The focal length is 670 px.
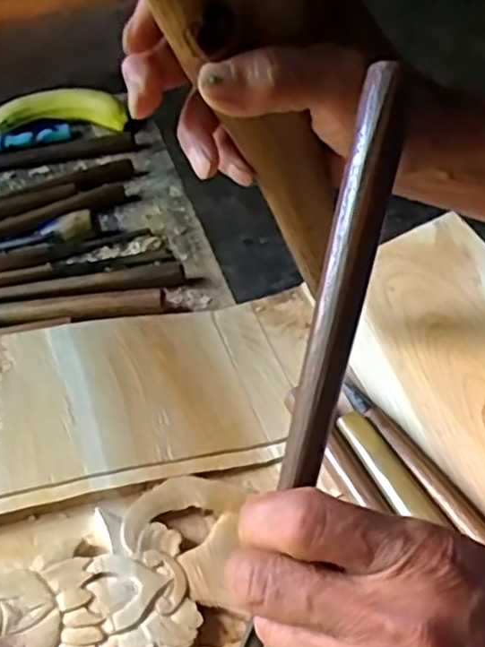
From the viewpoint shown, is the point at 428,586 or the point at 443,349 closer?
the point at 428,586

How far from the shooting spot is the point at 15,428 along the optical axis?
0.38 m

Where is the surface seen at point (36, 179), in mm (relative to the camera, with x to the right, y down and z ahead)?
(-220, -150, 737)

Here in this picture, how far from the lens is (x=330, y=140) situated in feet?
1.05

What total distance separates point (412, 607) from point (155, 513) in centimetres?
17.4

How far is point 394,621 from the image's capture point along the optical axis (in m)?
0.20

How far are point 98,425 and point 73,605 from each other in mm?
115

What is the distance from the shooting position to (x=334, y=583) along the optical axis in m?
0.21

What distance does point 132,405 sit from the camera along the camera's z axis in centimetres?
40.3

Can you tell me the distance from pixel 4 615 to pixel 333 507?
17.4 cm

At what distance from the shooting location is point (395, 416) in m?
0.41

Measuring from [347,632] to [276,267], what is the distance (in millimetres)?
1159

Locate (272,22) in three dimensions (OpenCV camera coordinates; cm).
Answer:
(1.2, -11.4, 27.7)

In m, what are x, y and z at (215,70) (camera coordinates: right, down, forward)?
(-0.011, -0.096, 0.273)

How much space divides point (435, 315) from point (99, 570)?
27.9 cm

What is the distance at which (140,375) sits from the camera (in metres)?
0.42

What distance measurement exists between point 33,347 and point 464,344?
0.28 meters

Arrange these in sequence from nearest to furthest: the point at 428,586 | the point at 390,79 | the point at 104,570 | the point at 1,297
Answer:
the point at 428,586
the point at 390,79
the point at 104,570
the point at 1,297

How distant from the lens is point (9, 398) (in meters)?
0.40

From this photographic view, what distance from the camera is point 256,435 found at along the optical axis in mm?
402

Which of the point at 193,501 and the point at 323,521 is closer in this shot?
the point at 323,521

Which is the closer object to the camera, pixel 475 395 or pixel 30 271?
pixel 475 395

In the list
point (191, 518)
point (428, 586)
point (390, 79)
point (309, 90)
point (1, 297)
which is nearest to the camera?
point (428, 586)
